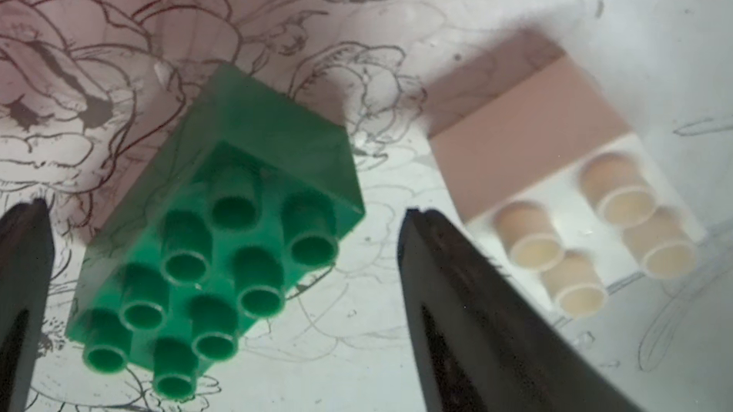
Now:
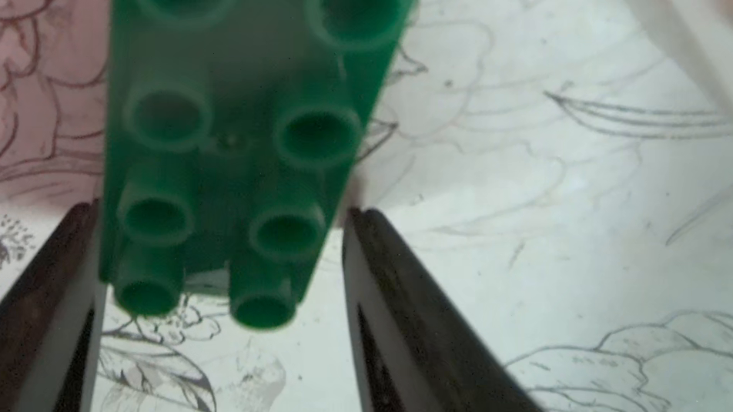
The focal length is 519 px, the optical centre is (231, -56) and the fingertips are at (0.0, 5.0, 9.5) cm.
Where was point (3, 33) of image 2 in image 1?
[68, 200]
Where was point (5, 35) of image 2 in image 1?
[70, 202]
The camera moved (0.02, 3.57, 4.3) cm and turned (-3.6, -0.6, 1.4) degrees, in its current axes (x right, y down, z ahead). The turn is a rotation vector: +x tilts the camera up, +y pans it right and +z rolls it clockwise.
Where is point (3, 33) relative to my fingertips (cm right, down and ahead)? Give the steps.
Same point in image 1: (68, 200)
Lens distortion: small, but non-square pixels can throw off triangulation
Estimated depth ≈ 8.0 cm
Right of the camera = (x - centre x) * depth / focal length = (3 - 231) * 8.0 / 519 = -3.5 cm
Down from the camera = (y - centre y) * depth / focal length = (33 - (-56)) * 8.0 / 519 = 1.4 cm
Offset = (right, down, depth) - fingertips = (-3.5, 1.4, 8.0) - (0.0, 5.0, 9.5) = (-3.5, -3.6, -1.5) cm
Between the fingers? no
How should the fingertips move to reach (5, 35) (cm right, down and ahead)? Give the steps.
Same point in image 1: (70, 202)
Lens distortion: small, but non-square pixels can throw off triangulation
Estimated depth ≈ 8.1 cm
Right of the camera = (x - centre x) * depth / focal length = (5 - 231) * 8.1 / 519 = -3.5 cm
Down from the camera = (y - centre y) * depth / focal length = (35 - (-56)) * 8.1 / 519 = 1.4 cm
Offset = (right, down, depth) - fingertips = (-3.5, 1.4, 8.1) - (0.0, 5.0, 9.5) = (-3.5, -3.6, -1.4) cm
Between the fingers? no
